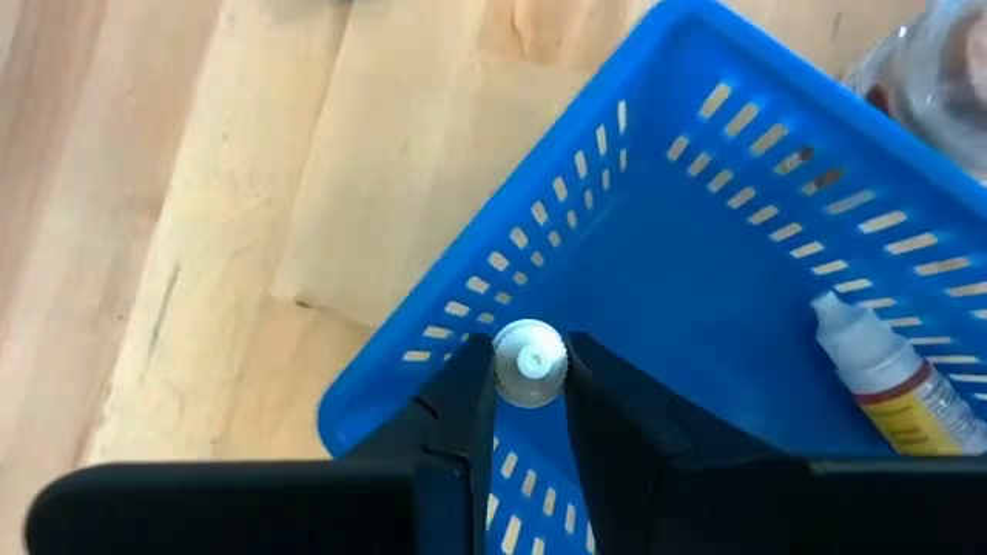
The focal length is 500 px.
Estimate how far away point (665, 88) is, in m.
0.113
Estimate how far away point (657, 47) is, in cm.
9.5
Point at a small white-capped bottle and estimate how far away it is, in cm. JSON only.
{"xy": [913, 406], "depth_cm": 12.0}
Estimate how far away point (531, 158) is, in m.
0.096
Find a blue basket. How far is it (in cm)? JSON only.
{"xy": [717, 193], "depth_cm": 13.8}
